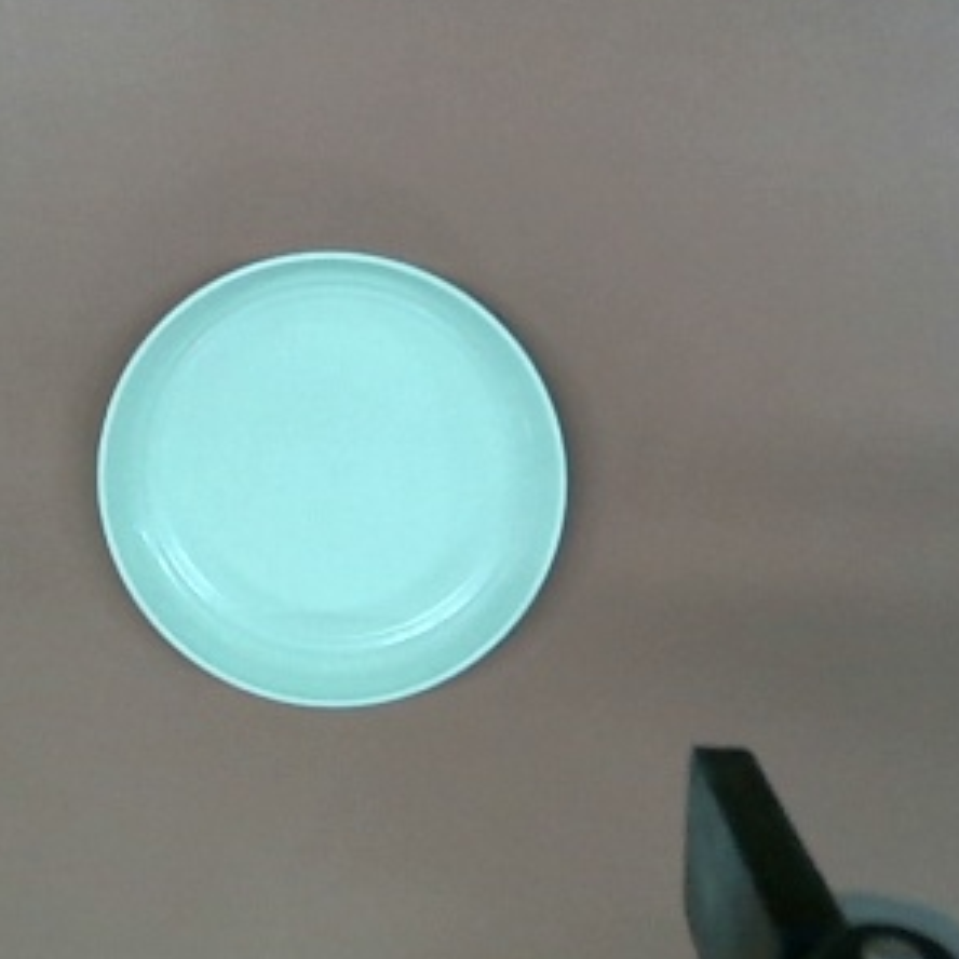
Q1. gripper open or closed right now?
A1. Can't tell, since only part of the gripper is in view at the bottom right.

Q2. I need the width of the green plate at column 332, row 477. A rough figure will do.
A2. The real width of the green plate at column 332, row 477 is roughly 200 mm.

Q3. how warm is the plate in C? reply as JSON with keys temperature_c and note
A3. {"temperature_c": null, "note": "can't tell temperature from a photo"}

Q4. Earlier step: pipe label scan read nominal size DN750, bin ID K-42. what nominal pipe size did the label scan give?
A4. The label scan gave DN750.

Q5. In this picture, how far from the camera is the green plate at column 332, row 477? A rough figure will do.
A5. The green plate at column 332, row 477 lies at roughly 553 mm from the camera.

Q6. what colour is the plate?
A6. It's a light mint-turquoise.

